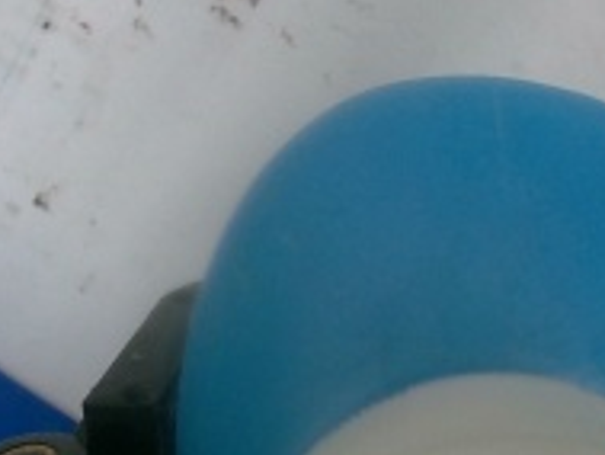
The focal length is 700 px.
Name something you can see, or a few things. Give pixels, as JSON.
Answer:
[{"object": "bottle", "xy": [475, 315]}]

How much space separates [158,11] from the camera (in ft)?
1.004

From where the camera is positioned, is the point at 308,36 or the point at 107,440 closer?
the point at 107,440

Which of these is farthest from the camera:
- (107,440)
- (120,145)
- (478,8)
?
(120,145)

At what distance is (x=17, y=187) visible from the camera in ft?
1.059

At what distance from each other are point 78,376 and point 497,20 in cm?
24.6

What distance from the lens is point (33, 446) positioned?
7.3cm

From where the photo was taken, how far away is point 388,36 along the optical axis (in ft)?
0.970

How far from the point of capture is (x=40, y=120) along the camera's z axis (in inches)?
12.51

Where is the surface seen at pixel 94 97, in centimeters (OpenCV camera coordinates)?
(-9.0, -5.6, 31.4)

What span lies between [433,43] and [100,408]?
250 millimetres

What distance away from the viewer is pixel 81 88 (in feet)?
1.030

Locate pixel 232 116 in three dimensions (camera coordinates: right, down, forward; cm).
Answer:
(-3.0, -4.7, 30.7)

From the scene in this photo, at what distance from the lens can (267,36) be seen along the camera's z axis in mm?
302

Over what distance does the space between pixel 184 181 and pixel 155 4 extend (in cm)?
7.4

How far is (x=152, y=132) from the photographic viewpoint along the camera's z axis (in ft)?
1.025

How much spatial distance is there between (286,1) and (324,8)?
0.053 ft

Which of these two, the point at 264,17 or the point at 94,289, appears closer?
the point at 264,17
